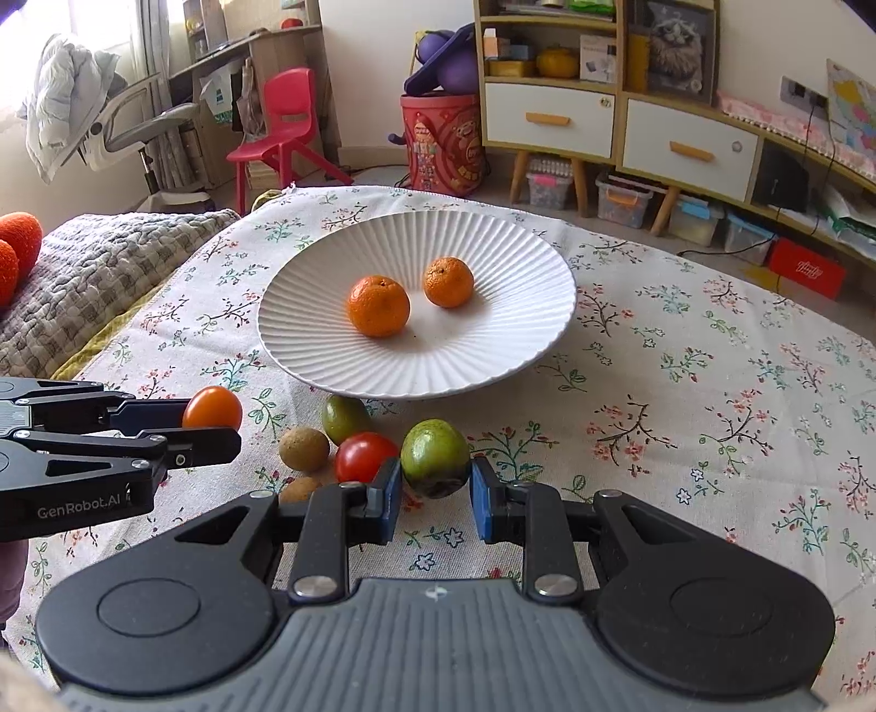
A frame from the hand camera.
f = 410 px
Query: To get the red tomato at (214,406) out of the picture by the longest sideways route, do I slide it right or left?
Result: right
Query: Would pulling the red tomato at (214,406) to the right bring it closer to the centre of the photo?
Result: yes
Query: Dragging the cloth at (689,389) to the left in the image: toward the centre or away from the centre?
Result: toward the centre
